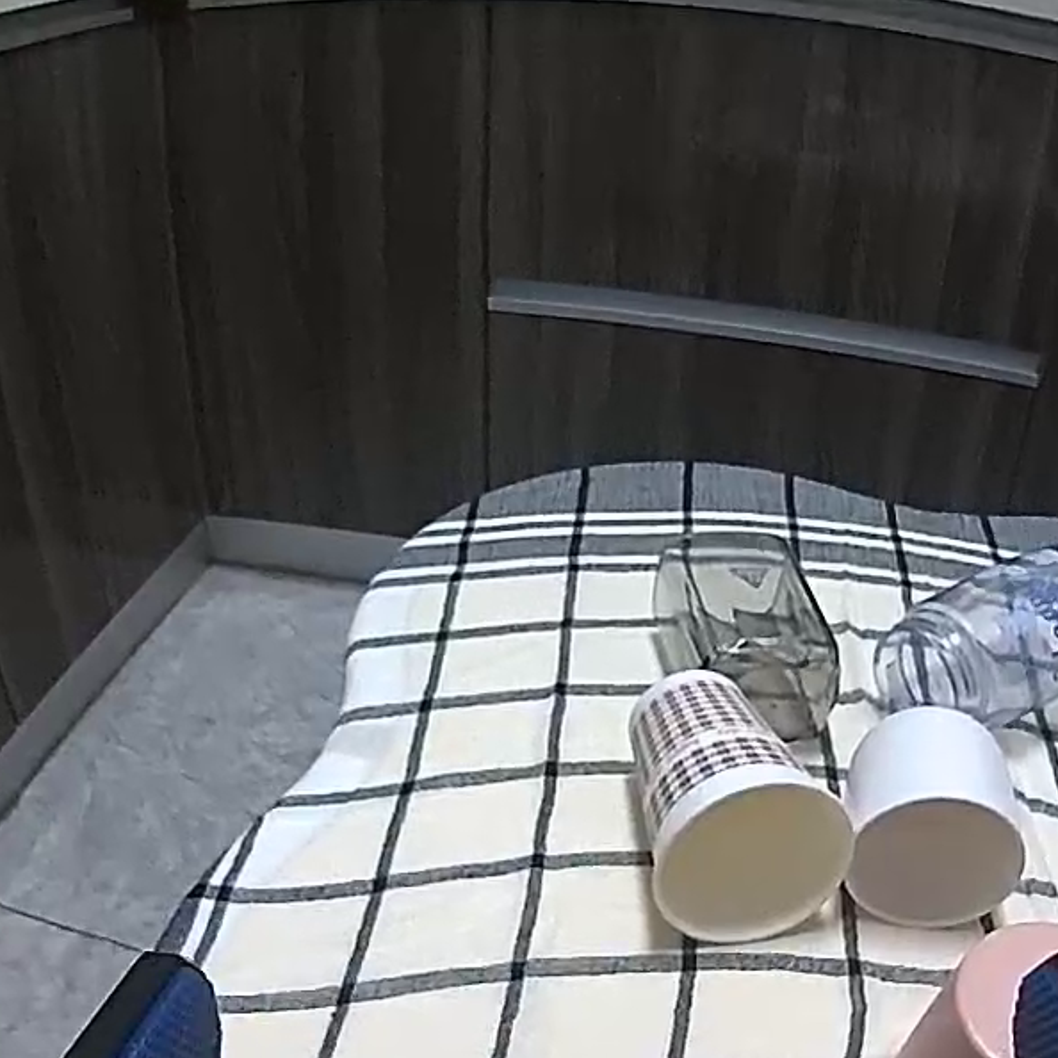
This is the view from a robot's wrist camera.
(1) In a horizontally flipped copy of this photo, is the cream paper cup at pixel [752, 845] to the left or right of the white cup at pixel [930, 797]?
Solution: right
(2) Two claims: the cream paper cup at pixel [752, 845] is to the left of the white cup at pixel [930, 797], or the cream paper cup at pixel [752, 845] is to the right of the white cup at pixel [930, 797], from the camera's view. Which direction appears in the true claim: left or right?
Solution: left
